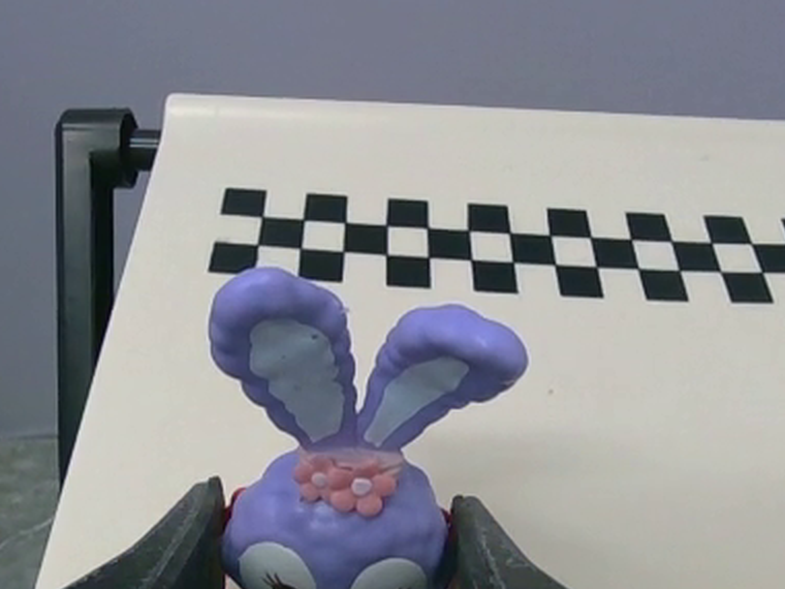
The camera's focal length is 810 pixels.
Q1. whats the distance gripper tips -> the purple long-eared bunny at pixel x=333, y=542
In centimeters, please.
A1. 3.0 cm

